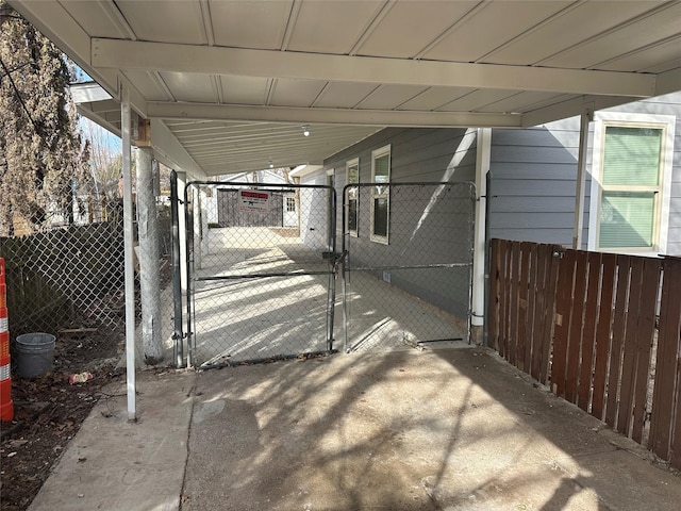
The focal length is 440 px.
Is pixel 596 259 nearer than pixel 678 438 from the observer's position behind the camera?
No

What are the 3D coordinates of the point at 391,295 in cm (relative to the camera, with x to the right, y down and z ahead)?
(88, 69, 757)

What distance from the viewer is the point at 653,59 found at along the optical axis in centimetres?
309

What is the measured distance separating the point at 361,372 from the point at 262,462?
1639 millimetres

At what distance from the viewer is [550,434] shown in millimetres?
3082

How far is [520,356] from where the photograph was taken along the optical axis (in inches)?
169

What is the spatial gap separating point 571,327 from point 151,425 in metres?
3.35

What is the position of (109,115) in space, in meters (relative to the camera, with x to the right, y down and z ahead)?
(-2.32, -1.40, 4.37)

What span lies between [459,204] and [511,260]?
134 centimetres

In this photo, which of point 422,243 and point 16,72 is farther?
point 16,72

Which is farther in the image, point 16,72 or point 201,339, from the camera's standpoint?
point 16,72

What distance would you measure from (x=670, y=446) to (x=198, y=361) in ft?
12.7

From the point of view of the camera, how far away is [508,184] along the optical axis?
5.20m

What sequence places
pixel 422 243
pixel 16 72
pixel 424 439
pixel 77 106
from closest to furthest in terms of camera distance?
1. pixel 424 439
2. pixel 77 106
3. pixel 422 243
4. pixel 16 72

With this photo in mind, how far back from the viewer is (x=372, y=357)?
15.1ft

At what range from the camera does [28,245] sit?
4.75m

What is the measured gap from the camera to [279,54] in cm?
291

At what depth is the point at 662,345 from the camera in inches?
108

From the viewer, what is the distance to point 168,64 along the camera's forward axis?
9.14 ft

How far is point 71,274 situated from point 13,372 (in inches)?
90.7

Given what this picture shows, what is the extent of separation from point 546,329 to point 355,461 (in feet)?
7.16

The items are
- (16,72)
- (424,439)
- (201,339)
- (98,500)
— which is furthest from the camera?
(16,72)

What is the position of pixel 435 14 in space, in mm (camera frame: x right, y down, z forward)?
(524, -1326, 2402)
